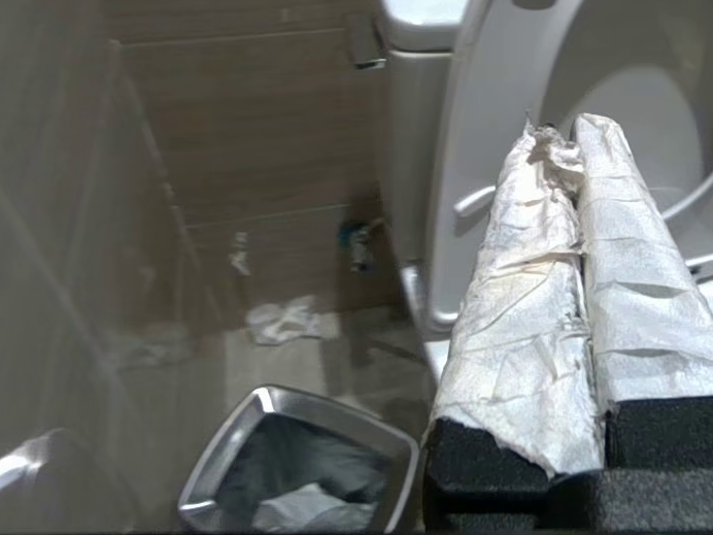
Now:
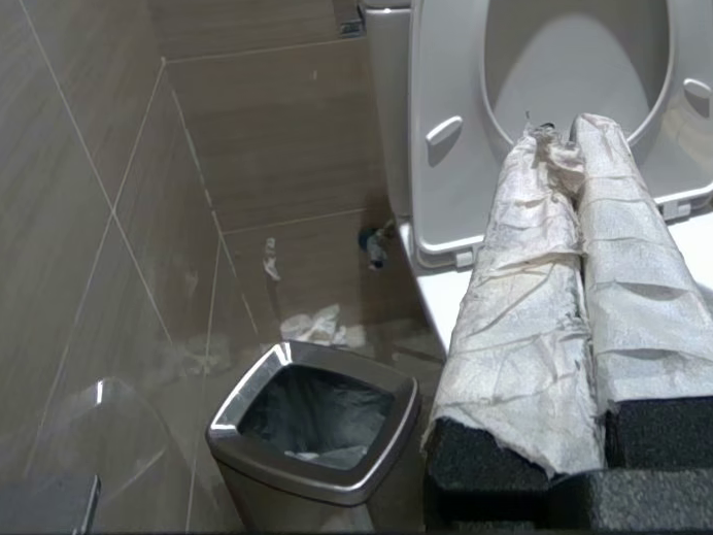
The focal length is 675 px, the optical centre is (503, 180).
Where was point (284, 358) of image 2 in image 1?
[268, 404]
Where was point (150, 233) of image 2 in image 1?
[111, 287]
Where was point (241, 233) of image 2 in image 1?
[207, 227]
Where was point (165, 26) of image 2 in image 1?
[119, 5]
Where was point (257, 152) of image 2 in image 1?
[228, 145]
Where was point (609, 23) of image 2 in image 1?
[677, 70]
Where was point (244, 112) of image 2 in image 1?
[215, 104]
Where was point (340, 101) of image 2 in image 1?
[330, 94]
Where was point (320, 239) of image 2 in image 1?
[297, 233]
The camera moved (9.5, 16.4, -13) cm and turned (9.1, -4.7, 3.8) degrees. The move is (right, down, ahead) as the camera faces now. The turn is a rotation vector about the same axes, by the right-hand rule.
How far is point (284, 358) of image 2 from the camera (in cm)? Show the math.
Match in image 1: (268, 404)
Lens distortion: small
Without the rotation = (268, 404) rotated by (-9.1, 4.7, -3.8) degrees = (334, 538)
Disparity in y = 538 - 358 = 180 px
Pixels from centre = 538 - 180 = 358 px
Depth = (focal length * move down - pixels from centre * move ahead) / disparity = (675 * 16.4 - 358 * (-13)) / 180 = (11070 - (-4654)) / 180 = 15724 / 180 = 87.4 cm
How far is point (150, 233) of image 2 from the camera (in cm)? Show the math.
Match in image 1: (111, 287)
Lens distortion: small
Without the rotation = (111, 287) rotated by (-9.1, 4.7, -3.8) degrees = (179, 418)
Disparity in y = 418 - 233 = 185 px
Pixels from centre = 418 - 180 = 238 px
Depth = (focal length * move down - pixels from centre * move ahead) / disparity = (675 * 16.4 - 238 * (-13)) / 185 = (11070 - (-3094)) / 185 = 14164 / 185 = 76.6 cm
